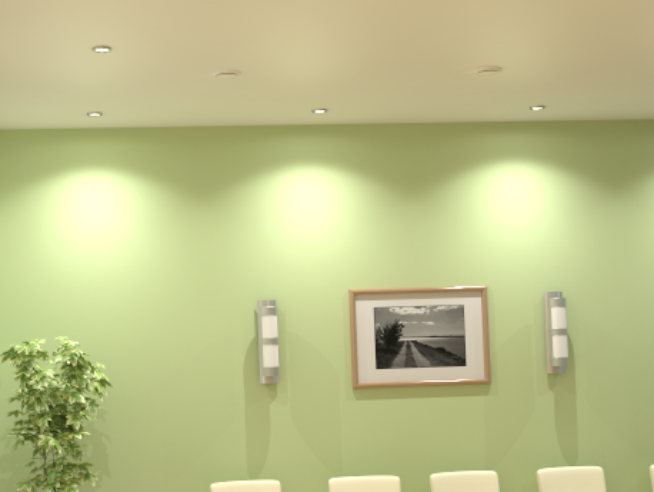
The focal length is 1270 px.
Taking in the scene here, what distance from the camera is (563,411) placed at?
9.23 metres

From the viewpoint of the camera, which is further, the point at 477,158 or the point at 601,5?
the point at 477,158

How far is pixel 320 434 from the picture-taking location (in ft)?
29.1

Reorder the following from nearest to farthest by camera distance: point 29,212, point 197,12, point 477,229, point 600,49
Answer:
point 197,12
point 600,49
point 29,212
point 477,229

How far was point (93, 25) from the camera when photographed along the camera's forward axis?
620cm

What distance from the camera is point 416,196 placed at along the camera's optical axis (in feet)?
30.1

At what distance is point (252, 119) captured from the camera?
876 centimetres

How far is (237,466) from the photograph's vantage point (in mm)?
8712

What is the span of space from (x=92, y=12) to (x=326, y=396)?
378 cm

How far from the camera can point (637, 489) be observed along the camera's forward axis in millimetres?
9283

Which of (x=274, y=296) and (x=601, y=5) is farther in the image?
(x=274, y=296)

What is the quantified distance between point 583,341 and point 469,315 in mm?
859

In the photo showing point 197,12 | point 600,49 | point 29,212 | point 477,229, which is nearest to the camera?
point 197,12

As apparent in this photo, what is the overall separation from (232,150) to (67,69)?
2.06 metres

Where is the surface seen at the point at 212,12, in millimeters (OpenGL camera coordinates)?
(-553, 1112, -6117)

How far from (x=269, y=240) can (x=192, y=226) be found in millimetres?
552

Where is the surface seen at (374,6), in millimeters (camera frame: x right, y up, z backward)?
(219, 1136, -6205)

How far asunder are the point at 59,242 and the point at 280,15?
307 cm

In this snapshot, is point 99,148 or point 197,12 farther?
point 99,148

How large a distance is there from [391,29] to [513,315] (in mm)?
3202

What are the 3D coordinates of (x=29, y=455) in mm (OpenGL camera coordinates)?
(-2026, -1424, -8424)

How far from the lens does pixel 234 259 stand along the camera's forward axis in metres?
8.86

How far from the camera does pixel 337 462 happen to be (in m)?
8.86
